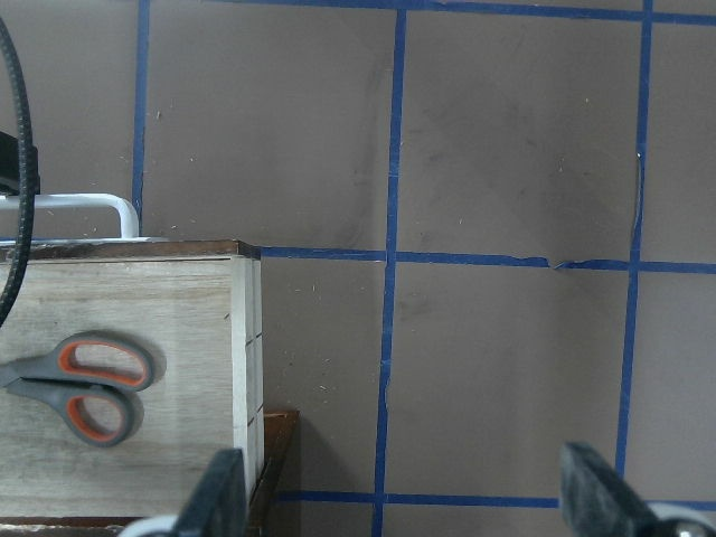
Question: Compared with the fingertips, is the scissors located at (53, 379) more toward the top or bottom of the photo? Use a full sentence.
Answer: The scissors located at (53, 379) is closer to the top edge than the fingertips.

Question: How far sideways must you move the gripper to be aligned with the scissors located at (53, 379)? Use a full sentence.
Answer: For the fingers to line up with the scissors located at (53, 379), the hand should shift 9.1 inches left.

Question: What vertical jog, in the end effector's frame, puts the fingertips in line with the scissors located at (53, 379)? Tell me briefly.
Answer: Go 1.6 inches down.

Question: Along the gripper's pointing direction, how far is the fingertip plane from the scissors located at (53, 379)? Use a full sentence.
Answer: Projected onto the approach axis, the distance from the fingertips to the scissors located at (53, 379) comes to 7.9 inches.

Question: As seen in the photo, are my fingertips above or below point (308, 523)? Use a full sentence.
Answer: The fingertips appear above point (308, 523) in the photo.

